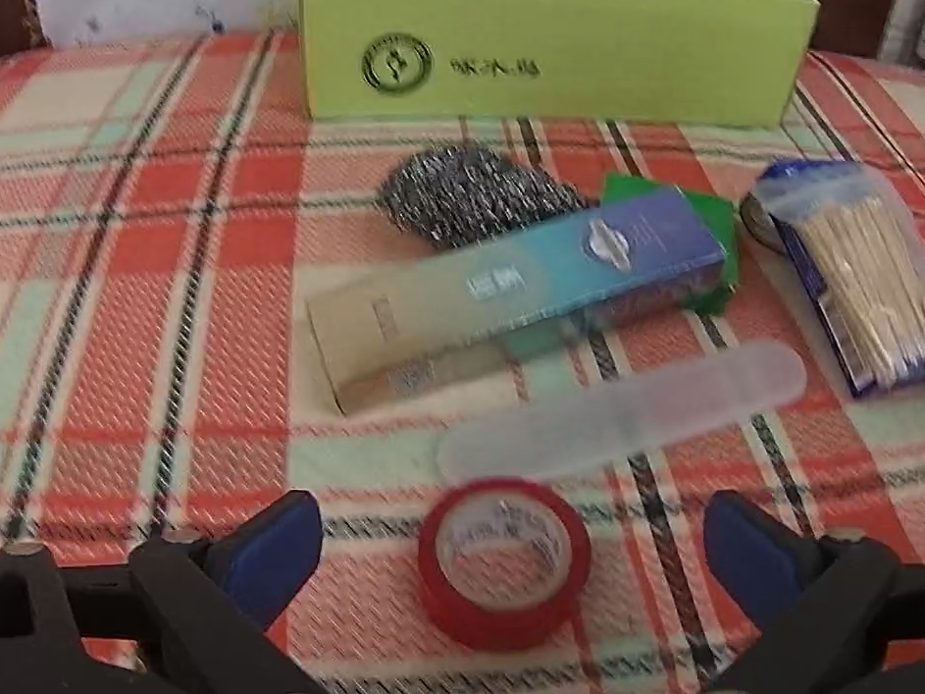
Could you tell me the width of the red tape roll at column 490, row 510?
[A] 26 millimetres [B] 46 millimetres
B

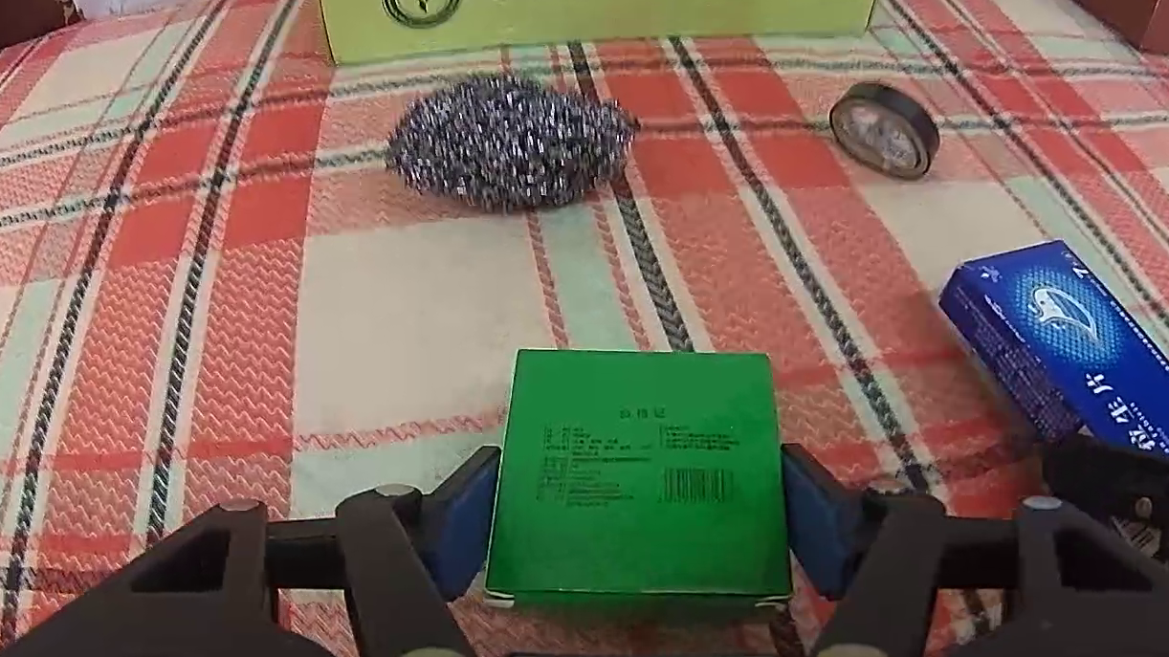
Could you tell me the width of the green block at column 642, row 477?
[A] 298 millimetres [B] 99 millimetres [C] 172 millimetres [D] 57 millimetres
D

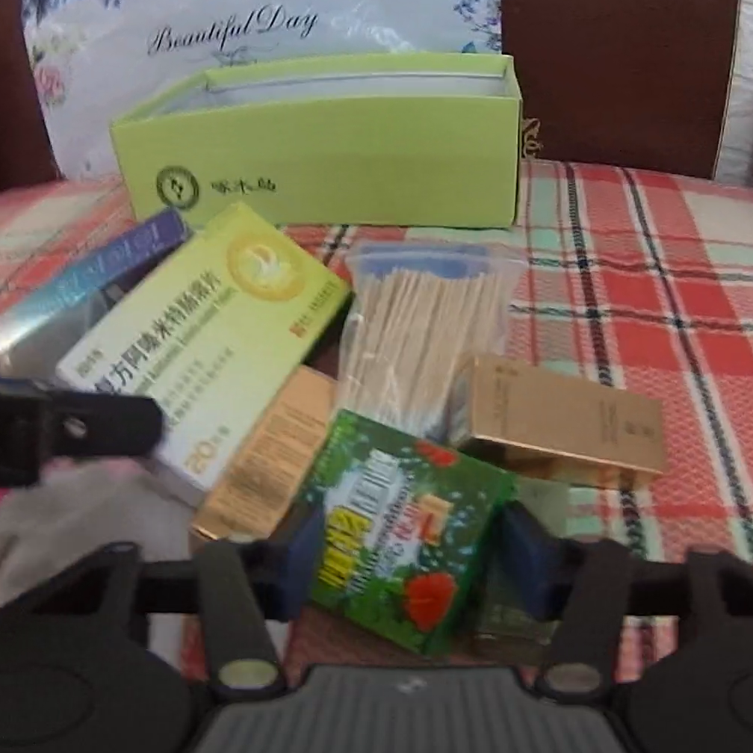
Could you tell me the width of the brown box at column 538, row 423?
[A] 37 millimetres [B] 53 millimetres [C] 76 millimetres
A

